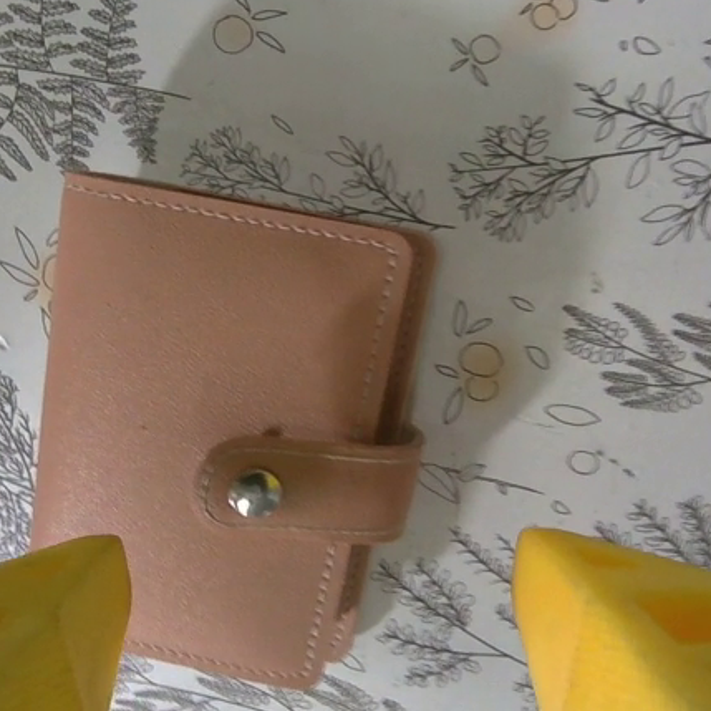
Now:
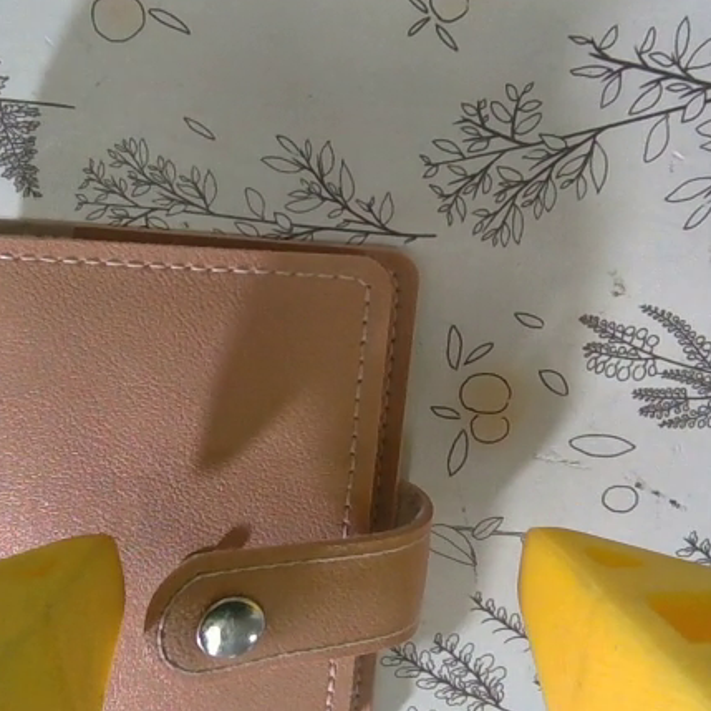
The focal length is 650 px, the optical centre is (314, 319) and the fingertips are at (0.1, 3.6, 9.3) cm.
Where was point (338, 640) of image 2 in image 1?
[336, 526]
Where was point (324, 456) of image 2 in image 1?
[343, 380]
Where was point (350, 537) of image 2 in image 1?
[355, 444]
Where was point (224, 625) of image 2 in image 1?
[251, 491]
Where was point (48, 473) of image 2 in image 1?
[137, 366]
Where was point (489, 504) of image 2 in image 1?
[475, 453]
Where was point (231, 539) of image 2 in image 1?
[264, 434]
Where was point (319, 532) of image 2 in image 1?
[332, 438]
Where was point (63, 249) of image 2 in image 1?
[174, 199]
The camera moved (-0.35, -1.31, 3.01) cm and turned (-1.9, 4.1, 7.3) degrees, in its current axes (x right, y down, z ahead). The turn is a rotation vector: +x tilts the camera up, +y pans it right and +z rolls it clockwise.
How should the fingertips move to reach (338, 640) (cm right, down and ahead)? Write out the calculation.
Match in image 1: (336, 526)
Lens distortion: small
With the camera's turn undone = (336, 526) rotated by (1.9, -4.1, -7.3) degrees = (314, 501)
Shift in y = 501 - 640 = -139 px
Pixels from centre = 501 - 319 = 182 px
Depth = (focal length * move down - pixels from centre * move ahead) / shift = (650 * (-1.31) - 182 * 3.01) / (-139) = (-851.5 - 547.82) / (-139) = -1399.32 / (-139) = 10.1 cm
Right of the camera = (x - centre x) * depth / focal length = (338 - 314) * 10.1 / 650 = 0.4 cm
Down from the camera = (y - centre y) * depth / focal length = (640 - 319) * 10.1 / 650 = 5.0 cm
From the fingertips = (right, down, depth) - fingertips = (0.4, 5.0, 10.1) - (0.1, 3.6, 9.3) = (0.3, 1.4, 0.8) cm
Between the fingers? maybe
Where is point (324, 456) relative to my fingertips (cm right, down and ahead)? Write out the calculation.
Match in image 1: (343, 380)
Lens distortion: small
With the camera's turn undone = (343, 380) rotated by (1.9, -4.1, -7.3) degrees = (303, 357)
Shift in y = 357 - 456 = -99 px
Pixels from centre = 357 - 319 = 38 px
Depth = (focal length * move down - pixels from centre * move ahead) / shift = (650 * (-1.31) - 38 * 3.01) / (-99) = (-851.5 - 114.38) / (-99) = -965.88 / (-99) = 9.8 cm
Right of the camera = (x - centre x) * depth / focal length = (324 - 314) * 9.8 / 650 = 0.2 cm
Down from the camera = (y - centre y) * depth / focal length = (456 - 319) * 9.8 / 650 = 2.1 cm
From the fingertips = (right, down, depth) - fingertips = (0.2, 2.1, 9.8) - (0.1, 3.6, 9.3) = (0.1, -1.5, 0.5) cm
Between the fingers? maybe
